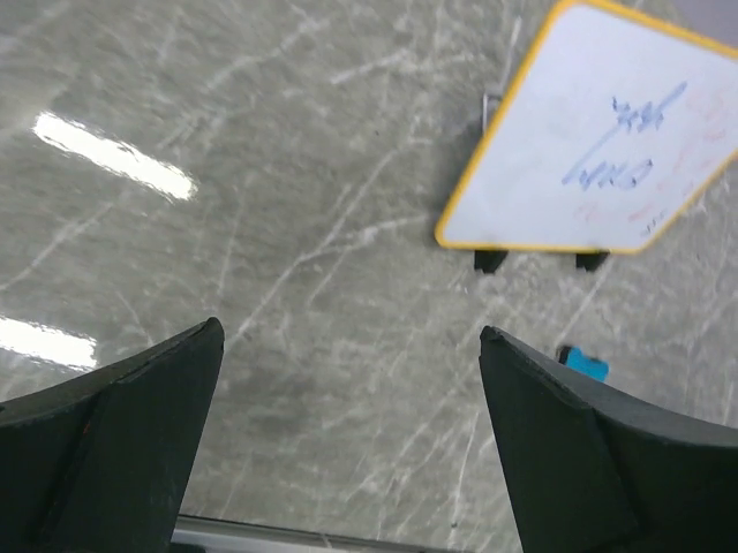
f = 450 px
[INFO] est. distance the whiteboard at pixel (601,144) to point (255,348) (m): 0.333
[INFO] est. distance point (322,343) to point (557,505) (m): 0.306
